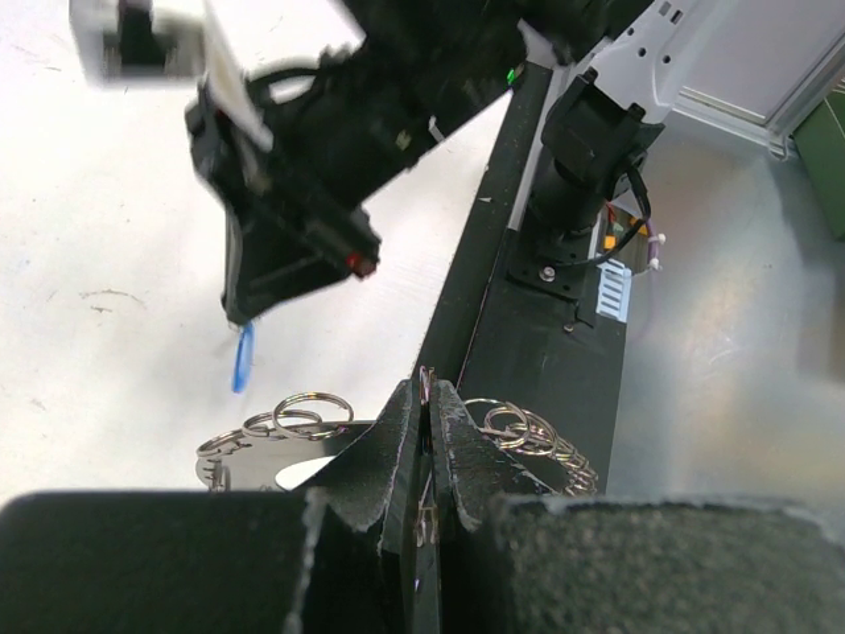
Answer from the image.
The lateral move that lines the hand up with the dark strip near (450, 330) is 1.2 cm to the right.
The approach-axis offset between the TCP and the dark strip near (450, 330) is 21.4 cm.
